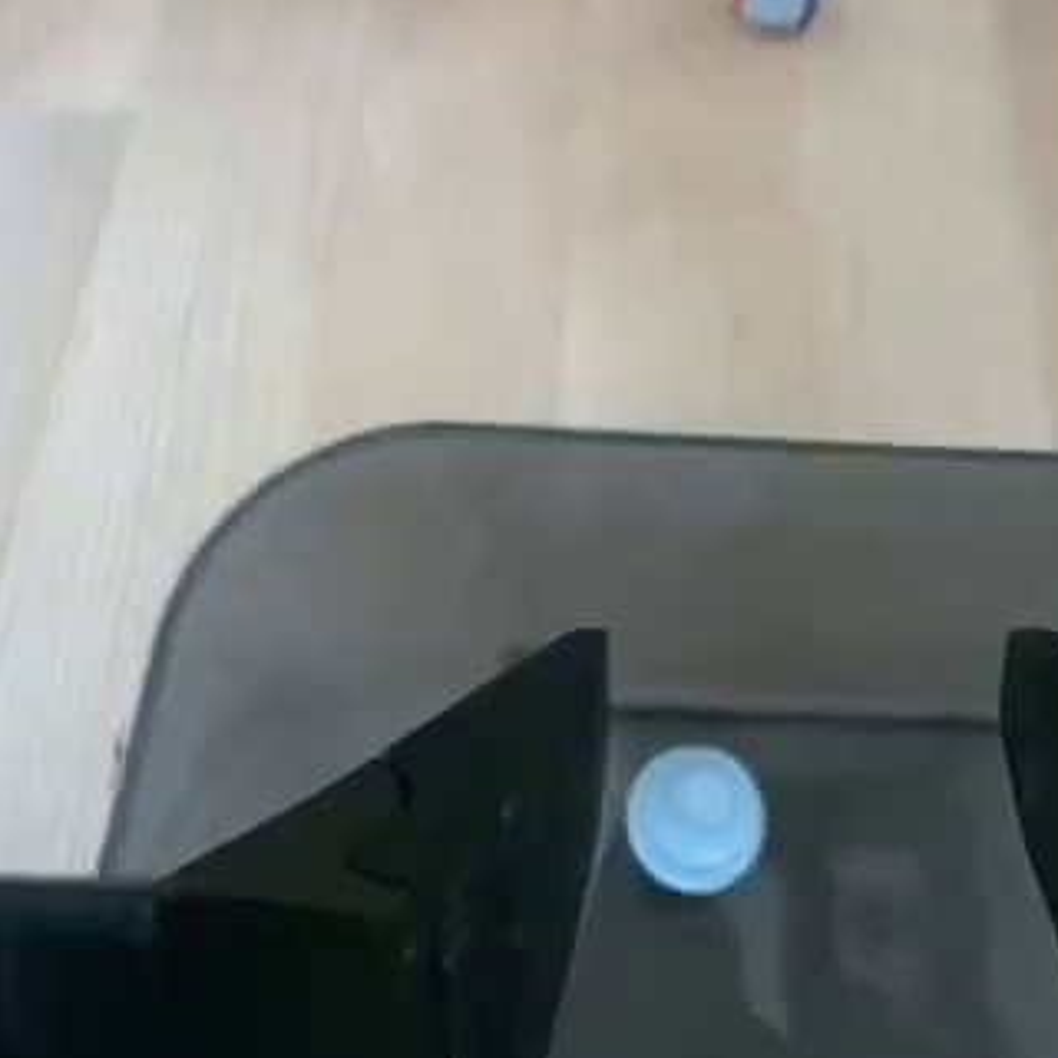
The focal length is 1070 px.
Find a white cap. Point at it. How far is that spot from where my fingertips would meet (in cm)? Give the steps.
Where the fingertips would meet: pixel (790, 684), depth ≈ 11.0 cm
White cap: pixel (692, 824), depth ≈ 13.3 cm
Ahead = object depth - fingertip depth = 13.3 - 11.0 = 2.3 cm
Right of the fingertips ≈ -1.0 cm
Down from the fingertips ≈ 2.2 cm
Distance = √(ahead² + right² + down²) = √(2.3² + (-1.0)² + 2.2²) = 3.3 cm
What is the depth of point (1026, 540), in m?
0.128
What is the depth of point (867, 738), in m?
0.178
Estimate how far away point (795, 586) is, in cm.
14.1
